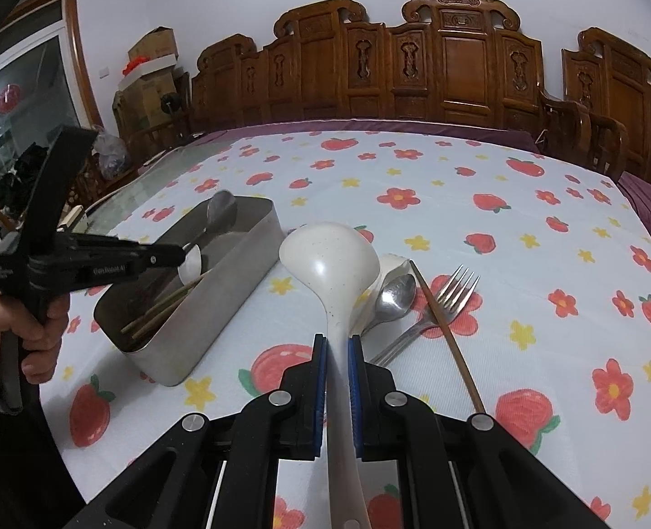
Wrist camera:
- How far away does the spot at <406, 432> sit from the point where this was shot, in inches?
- It's about 2.5 in away.
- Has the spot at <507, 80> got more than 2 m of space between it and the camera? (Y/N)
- N
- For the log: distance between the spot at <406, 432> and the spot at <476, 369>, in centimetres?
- Around 14.0 cm, point to point.
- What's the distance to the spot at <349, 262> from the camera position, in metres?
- It's roughly 0.135 m from the lens.
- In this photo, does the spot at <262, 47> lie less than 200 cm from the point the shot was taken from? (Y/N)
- Y
